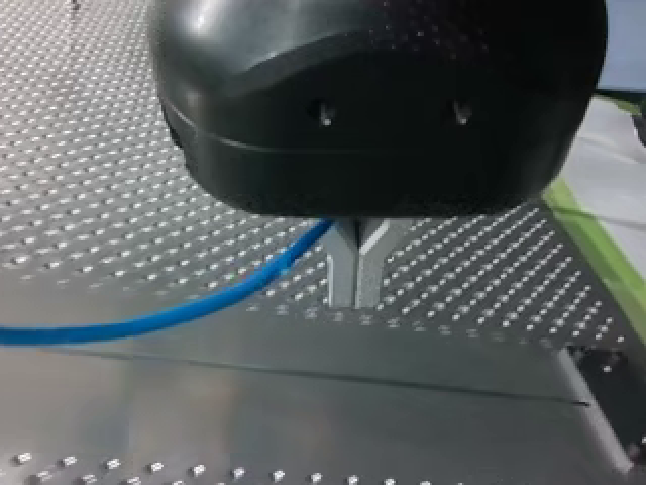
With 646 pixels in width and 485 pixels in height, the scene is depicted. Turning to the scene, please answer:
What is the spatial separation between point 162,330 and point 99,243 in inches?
3.57

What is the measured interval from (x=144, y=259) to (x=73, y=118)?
203 millimetres

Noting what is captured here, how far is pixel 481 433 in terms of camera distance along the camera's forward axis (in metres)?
0.365

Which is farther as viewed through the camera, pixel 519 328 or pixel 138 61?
pixel 138 61

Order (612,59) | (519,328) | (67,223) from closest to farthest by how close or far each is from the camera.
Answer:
(67,223) → (519,328) → (612,59)

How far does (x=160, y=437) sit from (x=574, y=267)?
0.403 meters

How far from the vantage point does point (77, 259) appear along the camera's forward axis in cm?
39.6

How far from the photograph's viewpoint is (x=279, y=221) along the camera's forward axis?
0.494 metres

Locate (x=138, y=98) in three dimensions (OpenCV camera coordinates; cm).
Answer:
(-18.2, -14.2, 60.5)

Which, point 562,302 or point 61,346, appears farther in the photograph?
point 562,302

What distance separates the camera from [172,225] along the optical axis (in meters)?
0.452

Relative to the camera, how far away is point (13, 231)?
0.402 m

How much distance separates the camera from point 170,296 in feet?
1.279

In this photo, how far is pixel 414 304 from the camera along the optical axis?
45.0cm

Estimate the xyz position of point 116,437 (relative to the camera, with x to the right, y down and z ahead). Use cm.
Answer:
(-10.2, 9.6, 29.9)

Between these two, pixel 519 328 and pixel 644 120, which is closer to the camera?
pixel 519 328

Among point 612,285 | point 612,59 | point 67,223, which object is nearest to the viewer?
point 67,223

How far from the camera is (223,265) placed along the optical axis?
0.429 metres

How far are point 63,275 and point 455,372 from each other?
25.8 centimetres

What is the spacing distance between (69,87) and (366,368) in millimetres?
404

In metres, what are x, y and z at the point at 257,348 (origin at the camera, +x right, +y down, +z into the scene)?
(-0.040, 0.065, 0.372)

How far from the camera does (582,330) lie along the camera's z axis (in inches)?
18.82

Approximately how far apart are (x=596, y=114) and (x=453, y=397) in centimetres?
76.0
